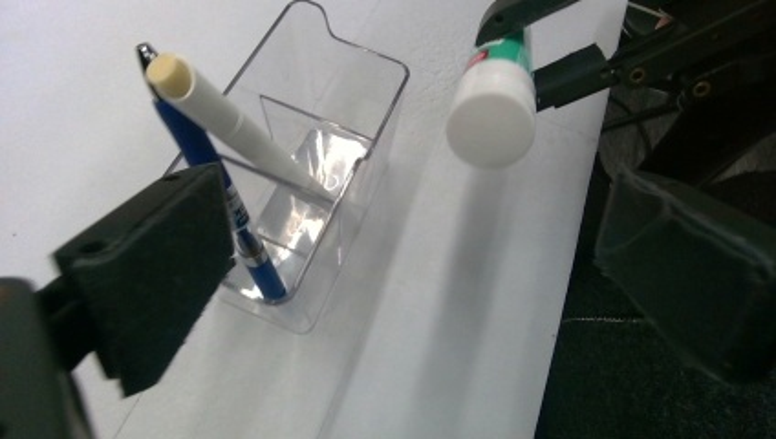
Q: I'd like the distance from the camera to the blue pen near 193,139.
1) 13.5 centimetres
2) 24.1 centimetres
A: 1
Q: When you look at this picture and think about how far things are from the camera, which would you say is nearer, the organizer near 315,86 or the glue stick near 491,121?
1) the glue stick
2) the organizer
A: 1
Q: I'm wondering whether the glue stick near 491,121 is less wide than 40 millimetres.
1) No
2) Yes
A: 2
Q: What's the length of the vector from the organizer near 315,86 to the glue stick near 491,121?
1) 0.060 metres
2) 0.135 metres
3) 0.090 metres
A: 2
